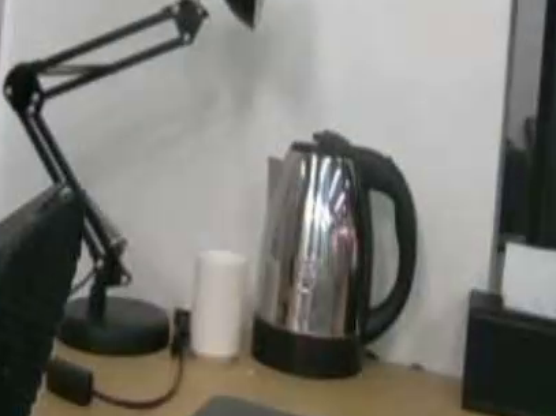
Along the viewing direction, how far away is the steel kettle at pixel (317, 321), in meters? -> 0.826 m
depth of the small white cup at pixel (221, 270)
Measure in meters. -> 0.821 m
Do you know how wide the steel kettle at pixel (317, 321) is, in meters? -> 0.199 m
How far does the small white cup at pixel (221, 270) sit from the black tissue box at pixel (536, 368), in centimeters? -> 38.3 cm
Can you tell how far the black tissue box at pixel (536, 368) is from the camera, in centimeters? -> 77.6 cm
